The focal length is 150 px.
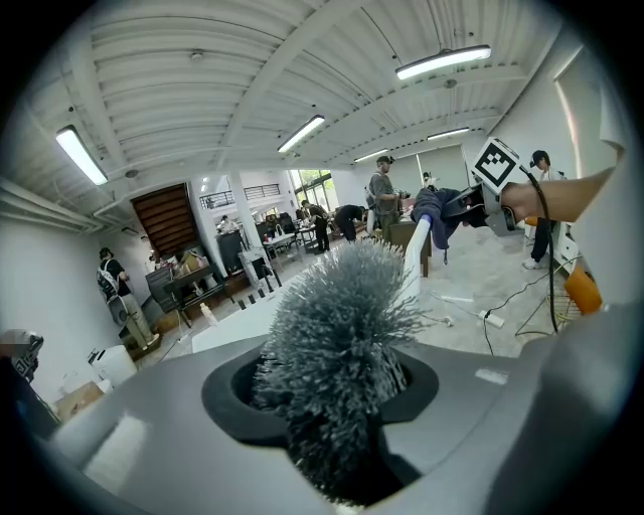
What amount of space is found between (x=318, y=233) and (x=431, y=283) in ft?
10.342

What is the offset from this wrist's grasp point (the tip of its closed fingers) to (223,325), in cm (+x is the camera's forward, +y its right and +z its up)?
(91.6, -79.1, -49.8)

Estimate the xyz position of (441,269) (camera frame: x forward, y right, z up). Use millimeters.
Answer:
(1974, 1821, -194)

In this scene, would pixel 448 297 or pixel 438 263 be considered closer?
pixel 448 297

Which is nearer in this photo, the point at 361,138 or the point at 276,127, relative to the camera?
the point at 276,127

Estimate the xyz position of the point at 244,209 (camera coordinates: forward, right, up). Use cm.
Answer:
(326.7, -184.3, 110.4)

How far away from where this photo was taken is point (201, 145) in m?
1.878

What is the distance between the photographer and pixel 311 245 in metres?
4.791

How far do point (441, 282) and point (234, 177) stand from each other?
4.449m

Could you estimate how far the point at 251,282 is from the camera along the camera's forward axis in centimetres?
340.6

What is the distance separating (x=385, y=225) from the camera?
214.4cm

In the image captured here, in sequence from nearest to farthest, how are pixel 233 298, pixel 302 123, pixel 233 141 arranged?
1. pixel 233 141
2. pixel 302 123
3. pixel 233 298

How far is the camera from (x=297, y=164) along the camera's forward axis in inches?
172.69

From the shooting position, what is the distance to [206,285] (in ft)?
9.867

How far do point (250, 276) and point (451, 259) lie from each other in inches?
157.50

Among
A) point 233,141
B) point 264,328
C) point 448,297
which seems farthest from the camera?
point 233,141

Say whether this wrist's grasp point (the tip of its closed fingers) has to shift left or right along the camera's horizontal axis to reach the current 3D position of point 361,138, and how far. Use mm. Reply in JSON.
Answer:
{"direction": "right", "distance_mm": 1195}

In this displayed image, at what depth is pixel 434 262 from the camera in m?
2.214

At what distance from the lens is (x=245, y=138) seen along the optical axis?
89.23 inches

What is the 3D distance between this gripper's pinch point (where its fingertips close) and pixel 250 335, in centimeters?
101.7

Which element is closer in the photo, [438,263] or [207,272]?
[438,263]

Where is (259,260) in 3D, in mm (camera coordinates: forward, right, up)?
(3126, -1359, -77)

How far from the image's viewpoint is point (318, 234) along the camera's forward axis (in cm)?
432.8

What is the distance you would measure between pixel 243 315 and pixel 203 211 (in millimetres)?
3179

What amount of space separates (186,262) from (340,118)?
172.40 inches

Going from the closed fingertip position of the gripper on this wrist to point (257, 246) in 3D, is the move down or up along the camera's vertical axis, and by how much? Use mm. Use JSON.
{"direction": "up", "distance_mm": 276}

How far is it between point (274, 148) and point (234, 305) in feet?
12.034
